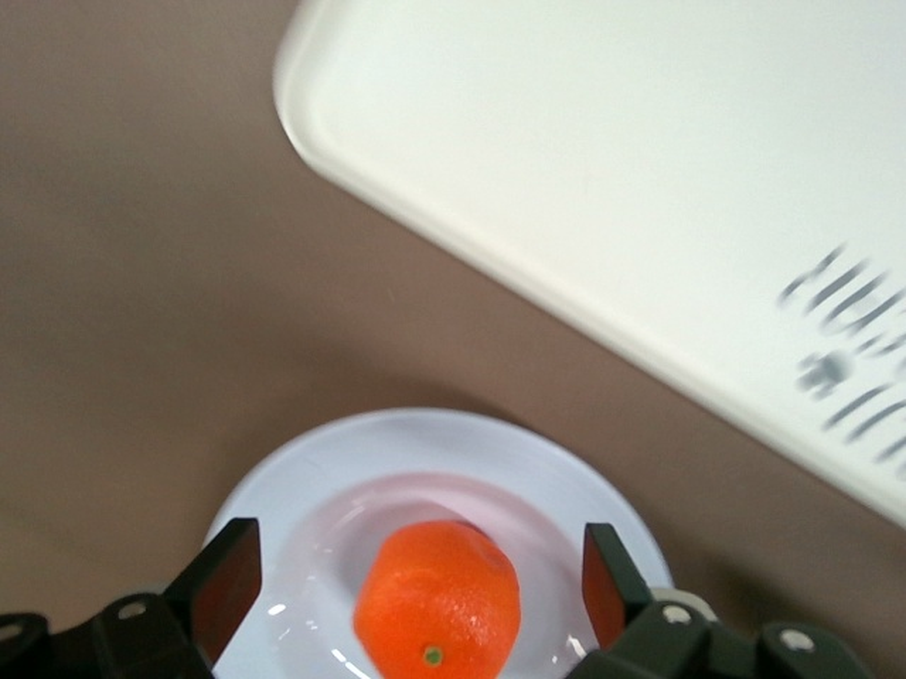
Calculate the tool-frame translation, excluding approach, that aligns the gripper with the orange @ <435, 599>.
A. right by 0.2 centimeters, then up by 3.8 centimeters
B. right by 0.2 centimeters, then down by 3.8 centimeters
B
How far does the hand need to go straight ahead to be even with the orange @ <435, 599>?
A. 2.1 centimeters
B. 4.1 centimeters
B
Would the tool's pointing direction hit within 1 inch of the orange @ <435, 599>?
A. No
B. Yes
A
